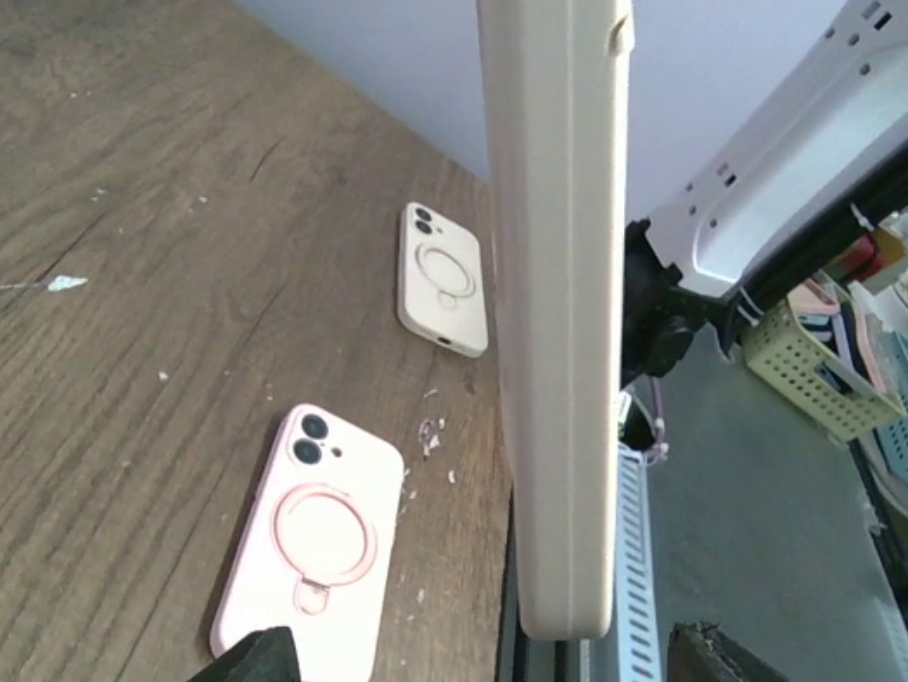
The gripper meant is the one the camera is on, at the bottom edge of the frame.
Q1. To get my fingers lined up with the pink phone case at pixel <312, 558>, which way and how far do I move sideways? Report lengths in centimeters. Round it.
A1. 8 centimeters to the left, roughly.

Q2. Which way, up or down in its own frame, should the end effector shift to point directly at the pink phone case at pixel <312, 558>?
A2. The gripper should go down.

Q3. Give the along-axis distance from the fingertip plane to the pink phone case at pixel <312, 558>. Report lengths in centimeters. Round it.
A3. Approx. 20 centimeters.

